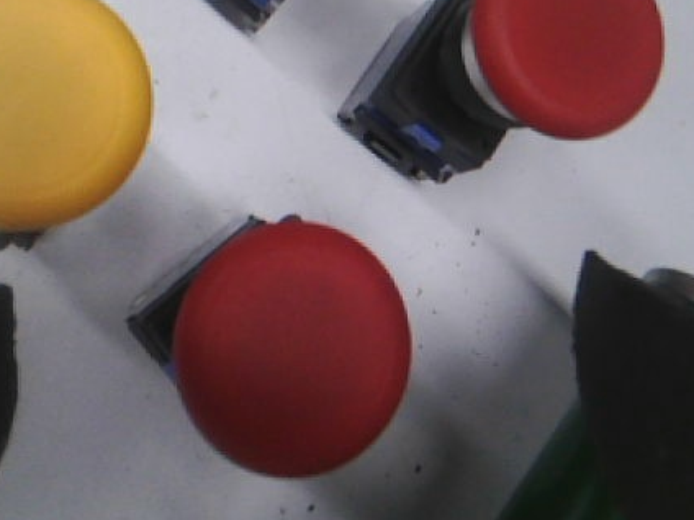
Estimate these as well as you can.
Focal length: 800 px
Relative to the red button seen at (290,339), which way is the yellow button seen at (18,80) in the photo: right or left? left
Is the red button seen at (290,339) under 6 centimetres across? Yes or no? yes
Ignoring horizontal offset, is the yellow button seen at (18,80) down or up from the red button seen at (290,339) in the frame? up
